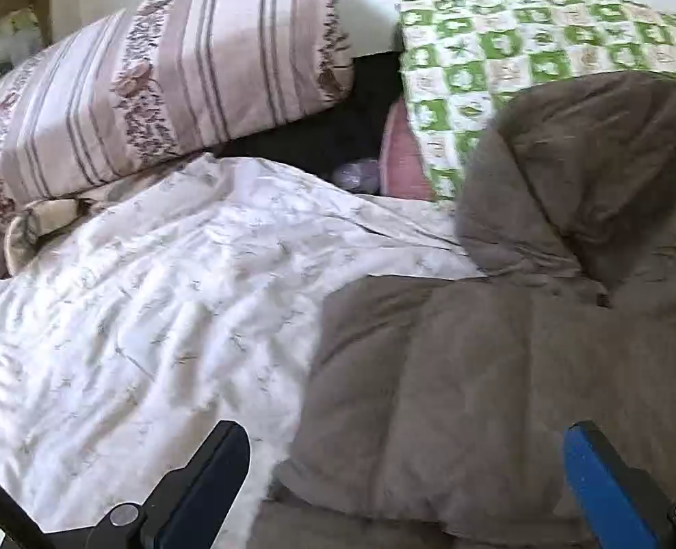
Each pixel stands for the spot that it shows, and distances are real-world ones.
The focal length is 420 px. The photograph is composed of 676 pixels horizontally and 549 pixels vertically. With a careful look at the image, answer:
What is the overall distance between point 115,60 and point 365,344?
519 millimetres

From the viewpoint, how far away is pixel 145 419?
27.6cm

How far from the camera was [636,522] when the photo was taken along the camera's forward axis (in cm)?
5.5

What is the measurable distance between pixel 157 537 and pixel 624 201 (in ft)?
1.346

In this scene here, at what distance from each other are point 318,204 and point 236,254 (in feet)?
0.385

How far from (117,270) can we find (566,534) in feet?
1.576

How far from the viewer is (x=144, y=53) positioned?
45.9 centimetres

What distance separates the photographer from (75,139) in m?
0.465

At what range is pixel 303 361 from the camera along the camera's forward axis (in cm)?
33.2

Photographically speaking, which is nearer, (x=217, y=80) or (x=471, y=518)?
(x=471, y=518)

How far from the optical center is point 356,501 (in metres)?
0.186

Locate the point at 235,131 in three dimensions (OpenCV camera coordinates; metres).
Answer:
(-0.140, -0.187, 0.524)

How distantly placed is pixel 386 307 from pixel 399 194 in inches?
10.54

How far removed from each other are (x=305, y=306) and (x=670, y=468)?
12.65 inches

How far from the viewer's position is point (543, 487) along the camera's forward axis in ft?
0.538

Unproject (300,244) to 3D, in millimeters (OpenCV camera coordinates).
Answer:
(-41, -33, 462)

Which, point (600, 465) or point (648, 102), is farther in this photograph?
point (648, 102)

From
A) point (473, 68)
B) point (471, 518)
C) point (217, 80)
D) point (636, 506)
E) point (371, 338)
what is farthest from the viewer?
point (217, 80)

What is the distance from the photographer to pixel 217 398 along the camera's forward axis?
296 millimetres

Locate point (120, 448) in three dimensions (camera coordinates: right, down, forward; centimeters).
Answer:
(-15.9, 11.6, 25.3)

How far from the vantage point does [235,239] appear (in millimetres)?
465

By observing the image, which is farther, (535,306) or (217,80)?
(217,80)

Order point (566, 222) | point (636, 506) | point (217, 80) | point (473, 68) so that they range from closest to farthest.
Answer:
point (636, 506), point (566, 222), point (473, 68), point (217, 80)
